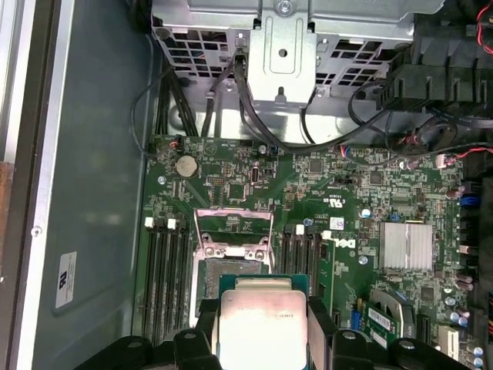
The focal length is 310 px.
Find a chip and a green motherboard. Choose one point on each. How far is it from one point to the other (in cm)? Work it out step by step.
Chip: at (316, 163), depth: about 29.2 cm
Green motherboard: at (329, 213), depth: about 28.8 cm
Gap across the image: about 4.9 cm
Depth gap = 29.2 - 28.8 = 0.4 cm
Total distance = sqrt(gap across the image^2 + depth gap^2) = sqrt(4.9^2 + 0.4^2) = 4.9 cm
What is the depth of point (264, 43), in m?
0.218
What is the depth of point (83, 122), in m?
0.175
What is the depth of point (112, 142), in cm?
22.2
